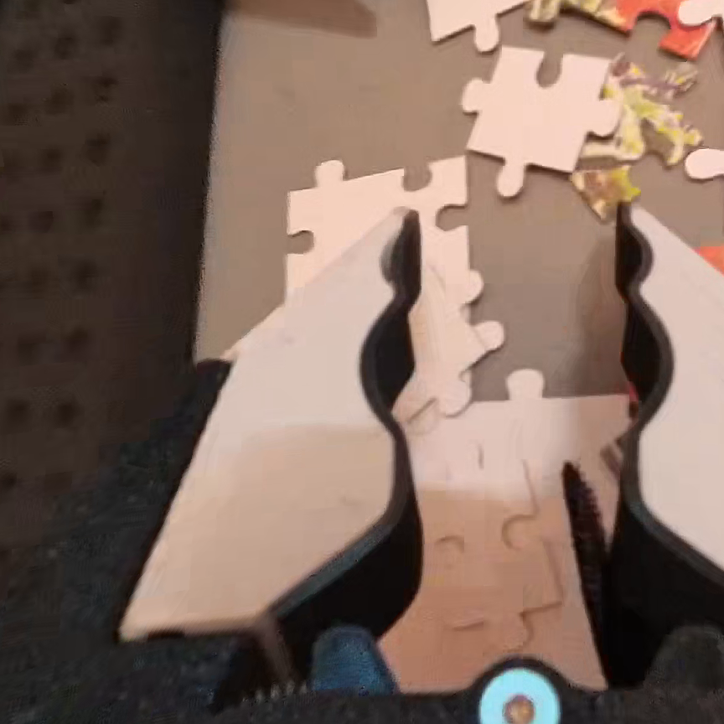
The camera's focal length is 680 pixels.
- In the actual world, point (229,281) is how far from point (298,702) in meters? No need to be exact. Number only.
= 0.18
- In the actual world, point (519,393) is how far from point (90,376) in meters? No need to be exact. Number only.
= 0.14
- In the actual world, point (470,193) is how far from point (502,123) in meters? No need to be exact. Number only.
= 0.02
- Camera-to-point (90,376) range in meters? No need to be exact. Number only.
= 0.23
- Need depth of point (229,281) from the camera. Measure in meters. No need to be exact. Number only.
= 0.23
- What's the depth to point (502,123) in meters? No need to be exact. Number only.
= 0.18
- Depth-wise, how much farther is point (519,393) than point (146,607) in meters? No need to be exact. Number only.
= 0.10
- what depth is point (298,702) at
Measure in meters. No need to be exact. Number only.
= 0.06
